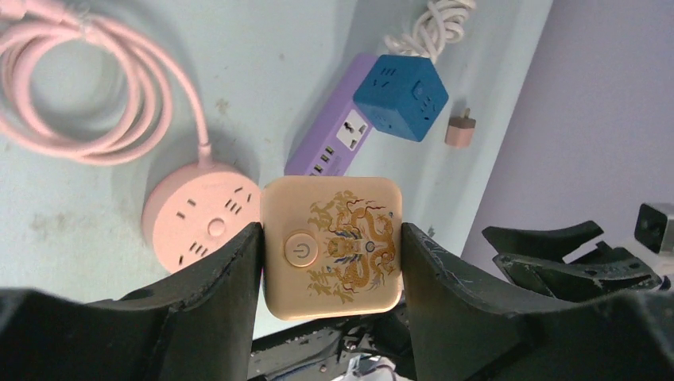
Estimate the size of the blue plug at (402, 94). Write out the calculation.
True size ≈ 8.4 cm
Edge pixels: (380, 130), (426, 58)
Size in the image = √((426 − 380)² + (130 − 58)²) = 85 px
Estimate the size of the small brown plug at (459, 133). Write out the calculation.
True size ≈ 6.6 cm
Edge pixels: (456, 147), (465, 108)
Size in the image = √((465 − 456)² + (147 − 108)²) = 40 px
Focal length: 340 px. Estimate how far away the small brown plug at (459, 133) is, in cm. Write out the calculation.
Depth = focal length × true size / size in the image = 340 × 6.6 / 40 = 56.1 cm
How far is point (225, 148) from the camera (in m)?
0.30
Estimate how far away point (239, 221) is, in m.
0.30
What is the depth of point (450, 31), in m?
0.39
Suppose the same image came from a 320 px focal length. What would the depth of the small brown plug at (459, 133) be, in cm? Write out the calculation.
Depth = focal length × true size / size in the image = 320 × 6.6 / 40 = 52.8 cm
